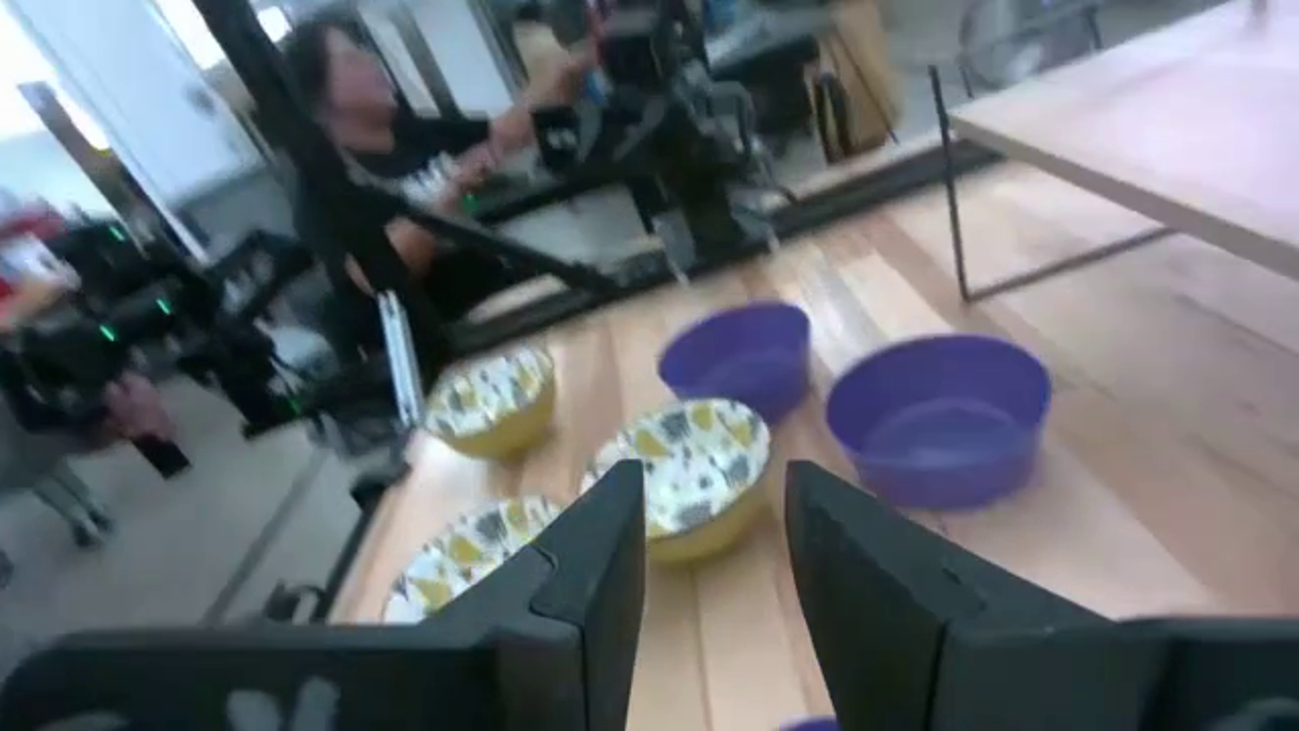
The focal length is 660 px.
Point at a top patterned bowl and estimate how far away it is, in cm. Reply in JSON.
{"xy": [494, 435], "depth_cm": 52.5}
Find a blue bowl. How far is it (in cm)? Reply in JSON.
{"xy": [936, 409], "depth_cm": 42.4}
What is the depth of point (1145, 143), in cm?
30.2
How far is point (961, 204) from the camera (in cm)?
66.8
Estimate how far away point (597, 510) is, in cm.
8.5
